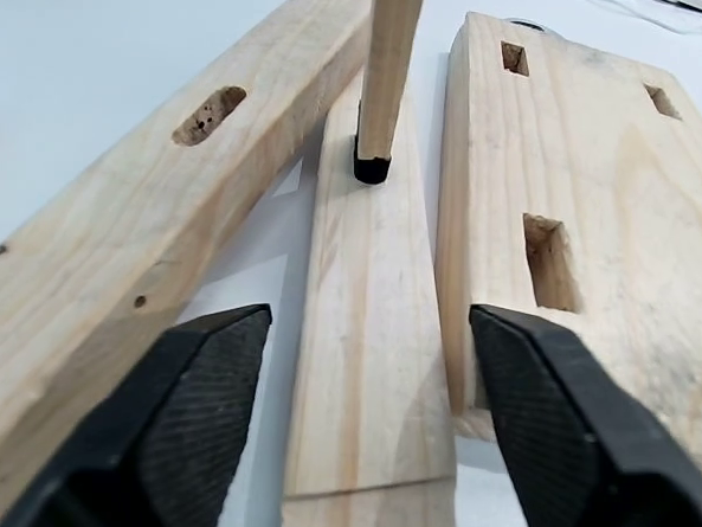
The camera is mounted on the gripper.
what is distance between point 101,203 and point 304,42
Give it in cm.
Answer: 9.3cm
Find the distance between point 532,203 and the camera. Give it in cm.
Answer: 12.3cm
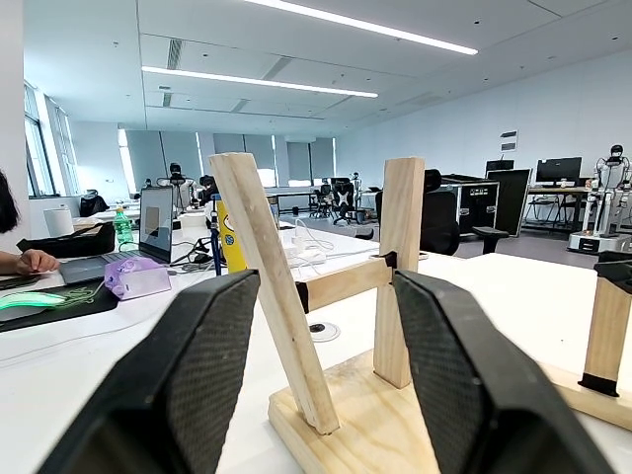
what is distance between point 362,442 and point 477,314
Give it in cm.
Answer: 20.1cm
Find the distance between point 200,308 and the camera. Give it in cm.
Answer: 6.7cm
